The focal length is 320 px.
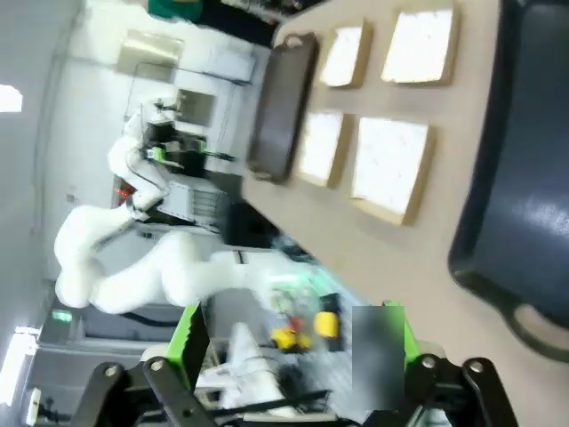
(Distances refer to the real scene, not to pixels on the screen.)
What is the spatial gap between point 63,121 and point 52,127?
0.561 feet

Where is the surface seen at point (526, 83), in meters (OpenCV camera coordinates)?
(0.271, -0.155, 0.266)

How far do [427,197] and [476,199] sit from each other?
0.09 metres

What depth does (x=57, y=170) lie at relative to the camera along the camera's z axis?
3.41 meters

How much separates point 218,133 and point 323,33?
142.99 inches

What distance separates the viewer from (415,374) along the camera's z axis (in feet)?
0.30

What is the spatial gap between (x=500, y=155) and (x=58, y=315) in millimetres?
4739

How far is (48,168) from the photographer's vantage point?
3.36 meters

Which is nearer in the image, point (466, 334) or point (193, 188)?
point (466, 334)

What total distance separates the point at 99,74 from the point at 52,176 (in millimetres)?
1448

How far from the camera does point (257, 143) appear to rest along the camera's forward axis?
0.97m

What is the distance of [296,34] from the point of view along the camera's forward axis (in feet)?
2.47

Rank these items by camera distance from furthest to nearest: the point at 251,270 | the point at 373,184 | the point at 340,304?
the point at 251,270
the point at 340,304
the point at 373,184

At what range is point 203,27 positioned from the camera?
2.40 meters

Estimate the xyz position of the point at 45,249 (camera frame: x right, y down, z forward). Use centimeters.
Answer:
(-332.8, 39.5, 360.4)

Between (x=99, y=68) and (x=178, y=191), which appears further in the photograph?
(x=99, y=68)

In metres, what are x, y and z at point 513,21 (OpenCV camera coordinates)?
(0.277, -0.242, 0.265)

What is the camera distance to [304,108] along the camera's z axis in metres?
0.73

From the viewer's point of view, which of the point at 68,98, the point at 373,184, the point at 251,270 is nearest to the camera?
the point at 373,184

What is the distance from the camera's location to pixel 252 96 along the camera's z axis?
149.22 inches

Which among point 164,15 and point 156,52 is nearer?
point 164,15

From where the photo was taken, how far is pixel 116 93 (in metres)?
3.44

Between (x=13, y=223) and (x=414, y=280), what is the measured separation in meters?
3.70
